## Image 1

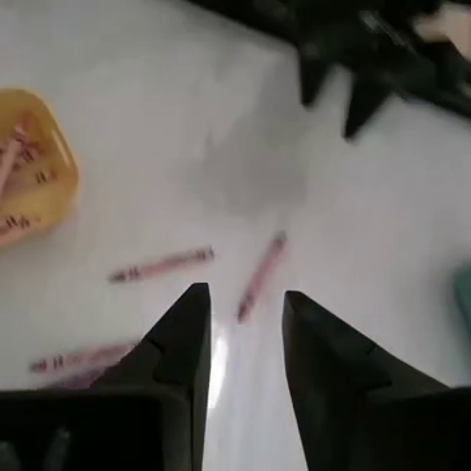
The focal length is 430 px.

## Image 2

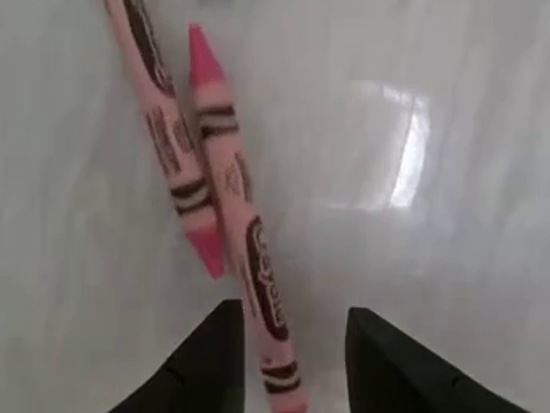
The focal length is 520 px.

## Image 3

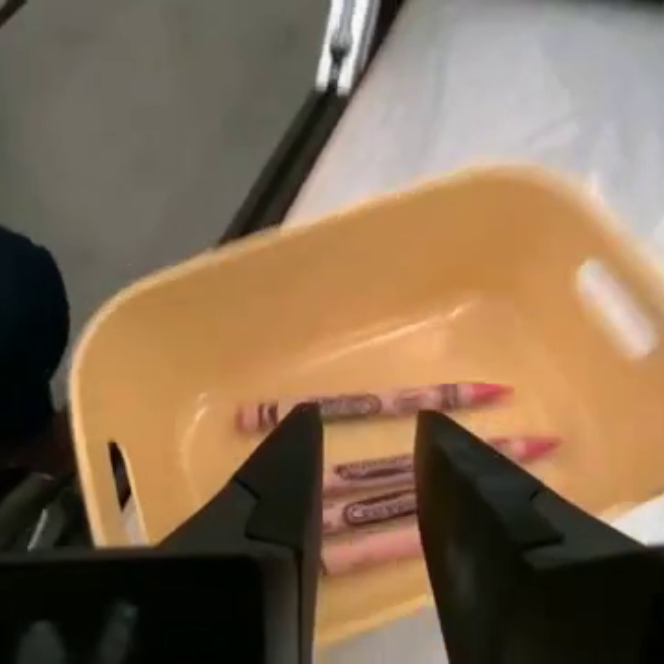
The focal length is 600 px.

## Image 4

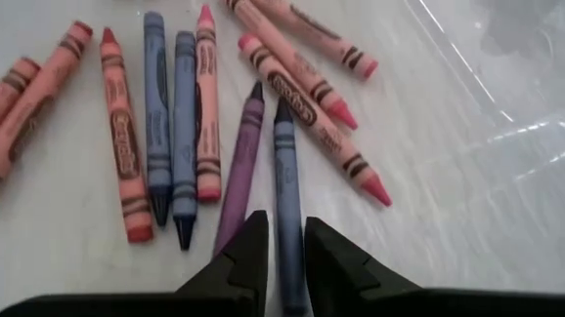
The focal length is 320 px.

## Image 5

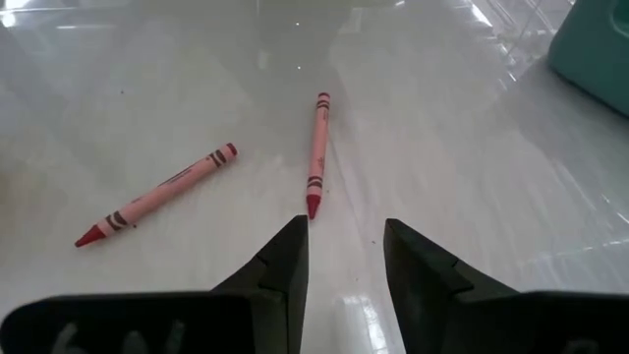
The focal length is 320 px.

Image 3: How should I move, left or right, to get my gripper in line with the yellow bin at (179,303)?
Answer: left
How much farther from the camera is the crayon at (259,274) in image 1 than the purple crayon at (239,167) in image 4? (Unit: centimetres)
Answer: 28.1 centimeters
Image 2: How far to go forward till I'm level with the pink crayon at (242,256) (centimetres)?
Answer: 1.1 centimeters
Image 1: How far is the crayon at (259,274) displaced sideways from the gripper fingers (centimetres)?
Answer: right by 3.6 centimeters
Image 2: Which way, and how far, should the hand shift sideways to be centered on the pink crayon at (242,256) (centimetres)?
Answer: left by 1.2 centimeters
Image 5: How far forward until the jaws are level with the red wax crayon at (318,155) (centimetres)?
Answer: 9.1 centimeters
